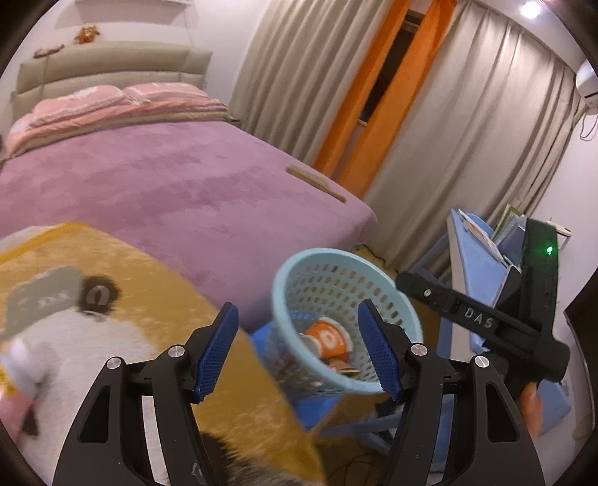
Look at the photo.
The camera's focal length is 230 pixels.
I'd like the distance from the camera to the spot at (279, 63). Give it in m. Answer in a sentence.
In this image, the depth of the spot at (279, 63) is roughly 1.65 m.
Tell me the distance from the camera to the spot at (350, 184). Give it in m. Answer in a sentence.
From the viewpoint of this photo, the spot at (350, 184) is 1.75 m away.
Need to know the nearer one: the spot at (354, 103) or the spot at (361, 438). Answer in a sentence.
Weighing the spot at (354, 103) against the spot at (361, 438) for camera distance, the nearer is the spot at (361, 438).
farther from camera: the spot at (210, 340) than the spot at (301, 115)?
no
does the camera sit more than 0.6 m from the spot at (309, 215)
yes
